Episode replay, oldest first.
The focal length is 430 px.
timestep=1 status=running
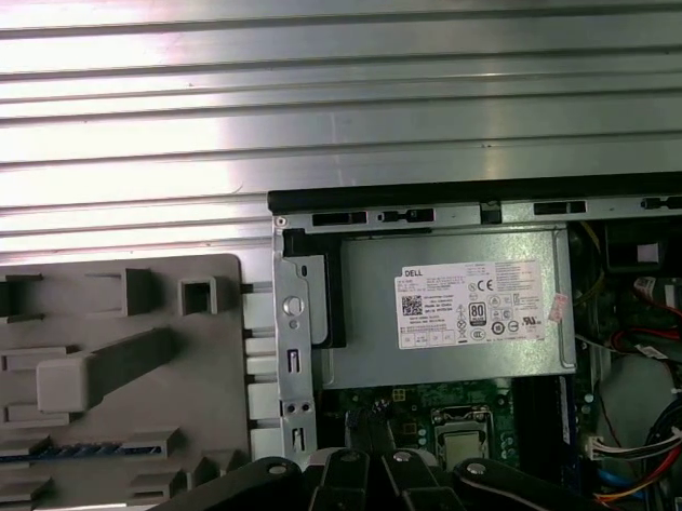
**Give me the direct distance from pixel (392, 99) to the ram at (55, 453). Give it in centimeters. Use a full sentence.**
The Euclidean distance from pixel (392, 99) to the ram at (55, 453) measures 41.6 centimeters.

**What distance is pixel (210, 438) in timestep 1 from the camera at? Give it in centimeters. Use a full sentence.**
Looking through the camera, pixel (210, 438) in timestep 1 is about 36.4 centimeters away.

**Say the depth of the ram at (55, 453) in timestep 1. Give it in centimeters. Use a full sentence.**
The depth at the ram at (55, 453) in timestep 1 is 34.6 centimeters.

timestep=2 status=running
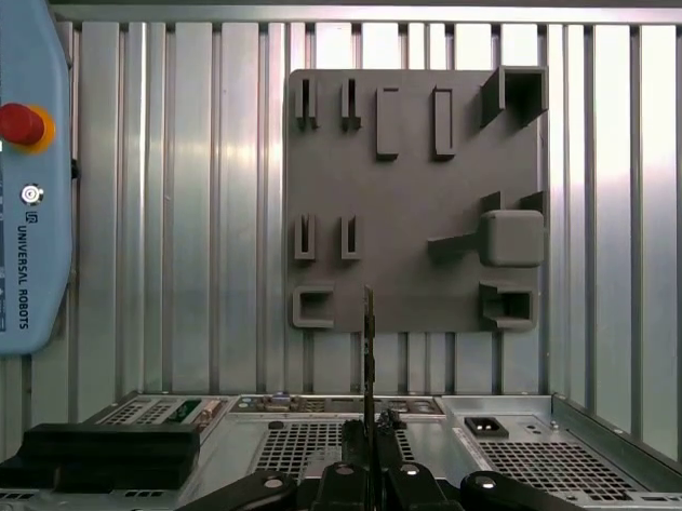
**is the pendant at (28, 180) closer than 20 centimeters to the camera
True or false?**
False

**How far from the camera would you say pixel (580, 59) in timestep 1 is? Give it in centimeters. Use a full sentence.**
From where the picture was taken, pixel (580, 59) in timestep 1 is about 39.2 centimeters away.

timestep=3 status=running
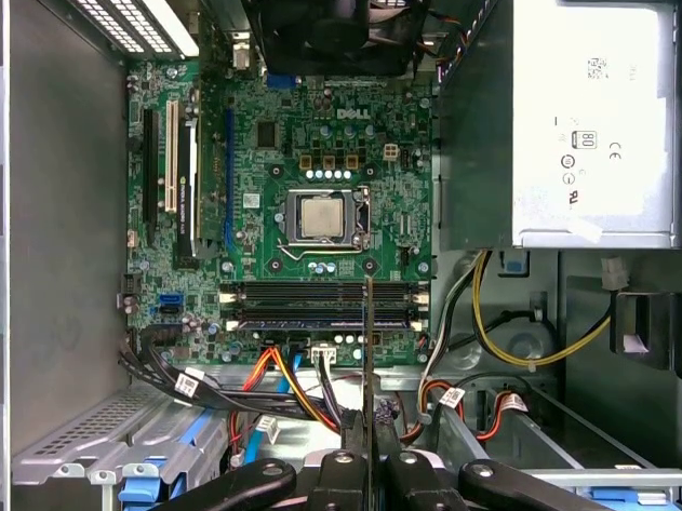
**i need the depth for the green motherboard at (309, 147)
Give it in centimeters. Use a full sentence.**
The camera sees the green motherboard at (309, 147) at a depth of 34.5 centimeters.

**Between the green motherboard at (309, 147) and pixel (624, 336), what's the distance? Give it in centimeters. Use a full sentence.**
Going straight from the green motherboard at (309, 147) to pixel (624, 336) covers 24.8 centimeters.

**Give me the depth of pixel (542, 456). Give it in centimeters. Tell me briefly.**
In camera coordinates, pixel (542, 456) has a depth of 24.9 centimeters.

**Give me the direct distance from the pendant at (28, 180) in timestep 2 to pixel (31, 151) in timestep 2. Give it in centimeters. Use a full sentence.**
distance from the pendant at (28, 180) in timestep 2 to pixel (31, 151) in timestep 2 is roughly 2.2 centimeters

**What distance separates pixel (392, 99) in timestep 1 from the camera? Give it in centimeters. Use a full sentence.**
The distance from the camera to pixel (392, 99) in timestep 1 is 38.7 centimeters.

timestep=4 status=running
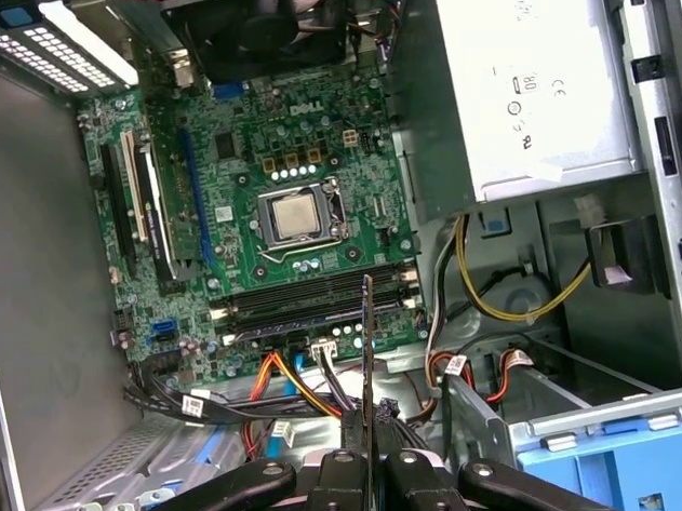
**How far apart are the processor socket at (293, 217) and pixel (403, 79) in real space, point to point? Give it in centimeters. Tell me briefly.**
The processor socket at (293, 217) and pixel (403, 79) are 13.1 centimeters apart.

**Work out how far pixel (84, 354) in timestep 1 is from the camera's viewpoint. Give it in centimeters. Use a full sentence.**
Seen from the camera, pixel (84, 354) in timestep 1 lies at a depth of 24.2 centimeters.

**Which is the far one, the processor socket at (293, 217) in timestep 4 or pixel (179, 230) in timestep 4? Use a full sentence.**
Comparing the processor socket at (293, 217) in timestep 4 with pixel (179, 230) in timestep 4, the object at greater depth is the processor socket at (293, 217) in timestep 4.

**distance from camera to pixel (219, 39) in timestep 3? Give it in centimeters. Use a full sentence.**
Pixel (219, 39) in timestep 3 has a depth from the camera of 30.7 centimeters.

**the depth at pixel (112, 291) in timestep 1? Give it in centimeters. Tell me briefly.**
The depth of pixel (112, 291) in timestep 1 is 36.6 centimeters.

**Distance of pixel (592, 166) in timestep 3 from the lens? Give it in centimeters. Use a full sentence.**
The camera sees pixel (592, 166) in timestep 3 at a depth of 20.4 centimeters.

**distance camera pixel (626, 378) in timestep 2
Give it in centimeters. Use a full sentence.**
From where the picture was taken, pixel (626, 378) in timestep 2 is about 35.1 centimeters away.

